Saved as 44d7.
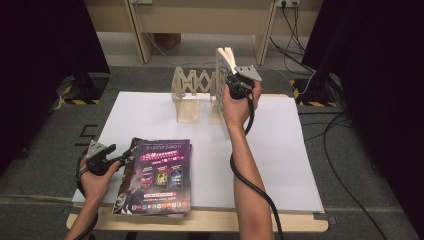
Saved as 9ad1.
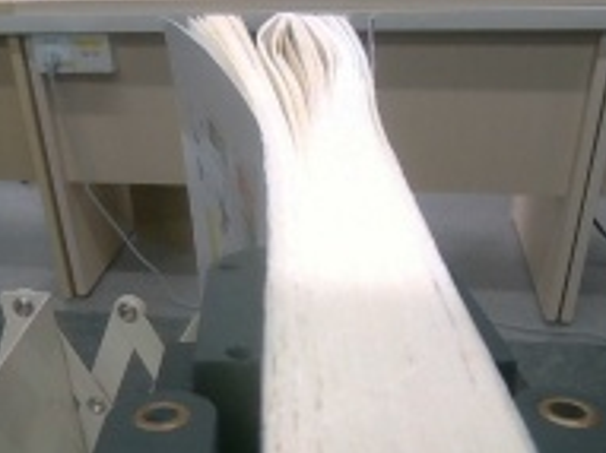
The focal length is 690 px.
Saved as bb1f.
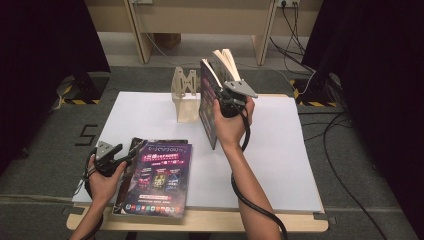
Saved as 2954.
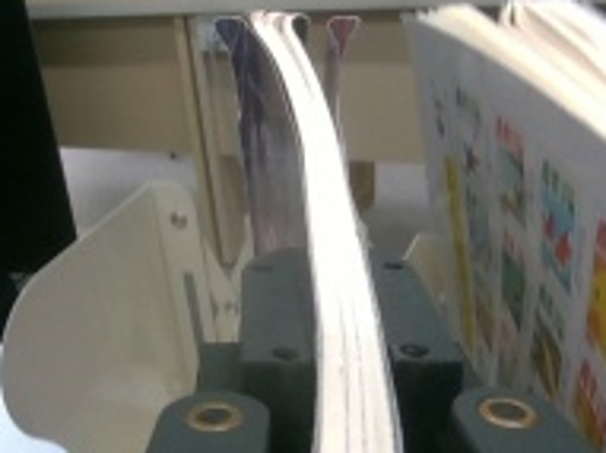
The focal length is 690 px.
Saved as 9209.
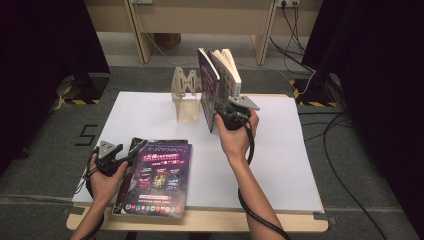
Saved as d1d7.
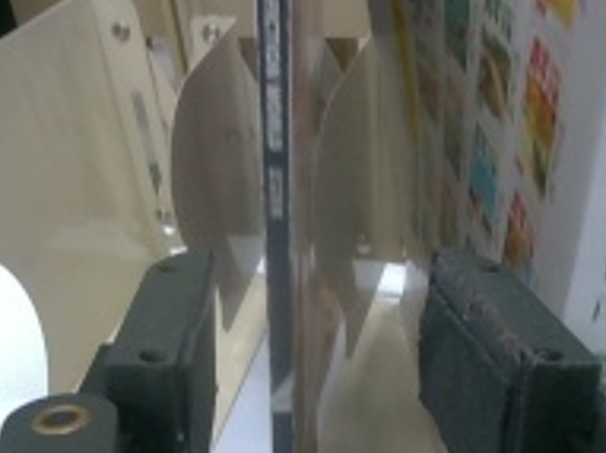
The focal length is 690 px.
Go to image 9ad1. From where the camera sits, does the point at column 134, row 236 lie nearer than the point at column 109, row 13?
no
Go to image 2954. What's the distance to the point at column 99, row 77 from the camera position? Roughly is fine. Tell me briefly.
The point at column 99, row 77 sits about 6 ft away.
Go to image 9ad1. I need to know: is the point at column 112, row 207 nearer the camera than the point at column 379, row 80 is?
no
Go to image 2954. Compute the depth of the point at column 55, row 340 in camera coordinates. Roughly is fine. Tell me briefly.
1 ft, roughly.
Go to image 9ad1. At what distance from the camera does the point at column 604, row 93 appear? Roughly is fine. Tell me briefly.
About 5 ft from the camera.
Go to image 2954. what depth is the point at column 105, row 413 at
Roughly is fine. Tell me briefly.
Roughly 1 ft.
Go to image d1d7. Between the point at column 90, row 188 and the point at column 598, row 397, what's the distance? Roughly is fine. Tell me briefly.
Approximately 1 ft.
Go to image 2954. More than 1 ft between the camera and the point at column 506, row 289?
no
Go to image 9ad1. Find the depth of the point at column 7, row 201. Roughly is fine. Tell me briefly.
Close to 7 ft.
